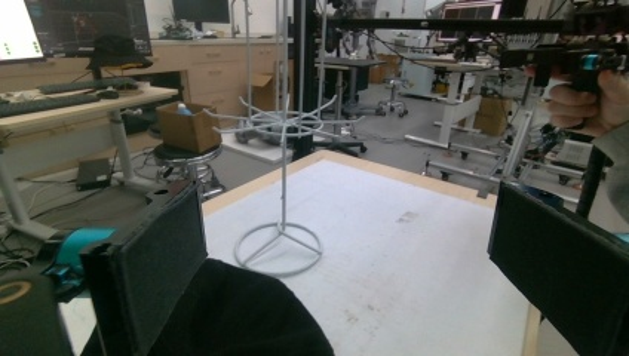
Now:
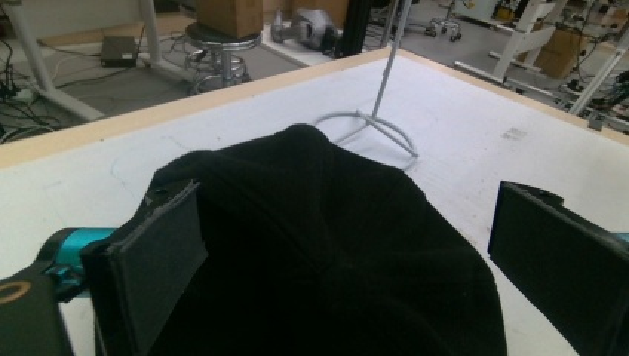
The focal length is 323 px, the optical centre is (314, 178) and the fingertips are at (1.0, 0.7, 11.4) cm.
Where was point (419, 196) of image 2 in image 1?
[283, 299]
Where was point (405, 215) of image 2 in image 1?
[268, 314]
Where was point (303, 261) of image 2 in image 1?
out of view
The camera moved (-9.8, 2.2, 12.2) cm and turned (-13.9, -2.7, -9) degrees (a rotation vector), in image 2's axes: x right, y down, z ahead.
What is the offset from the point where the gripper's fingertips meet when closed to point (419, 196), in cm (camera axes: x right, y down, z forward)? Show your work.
Same point in image 1: (283, 299)
Lens distortion: small
Without the rotation = (283, 299) rotated by (13.9, 2.7, 9) degrees = (288, 211)
Shift in x = 288 - 419 = -131 px
Pixels from centre = 288 - 314 = -26 px
Depth = (focal length · move right - pixels from centre · move ahead) / shift = (323 · (-9.8) - (-26) · 12.2) / (-131) = (-3165.4 - (-317.2)) / (-131) = -2848.2 / (-131) = 21.7 cm
Right of the camera = (x - centre x) · depth / focal length = (419 - 314) · 21.7 / 323 = 7.1 cm
Down from the camera = (y - centre y) · depth / focal length = (196 - 178) · 21.7 / 323 = 1.2 cm
Offset = (right, down, depth) - fingertips = (7.1, 1.2, 21.7) - (1.0, 0.7, 11.4) = (6.1, 0.5, 10.3) cm
Would the fingertips close on that exact spot? no
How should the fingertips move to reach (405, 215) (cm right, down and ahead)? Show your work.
Same point in image 1: (268, 314)
Lens distortion: small
Without the rotation = (268, 314) rotated by (13.9, 2.7, 9) degrees = (273, 222)
Shift in x = 273 - 405 = -132 px
Pixels from centre = 273 - 314 = -41 px
Depth = (focal length · move right - pixels from centre · move ahead) / shift = (323 · (-9.8) - (-41) · 12.2) / (-132) = (-3165.4 - (-500.2)) / (-132) = -2665.2 / (-132) = 20.2 cm
Right of the camera = (x - centre x) · depth / focal length = (405 - 314) · 20.2 / 323 = 5.7 cm
Down from the camera = (y - centre y) · depth / focal length = (215 - 178) · 20.2 / 323 = 2.3 cm
Offset = (right, down, depth) - fingertips = (5.7, 2.3, 20.2) - (1.0, 0.7, 11.4) = (4.7, 1.6, 8.8) cm
Would the fingertips close on that exact spot? no
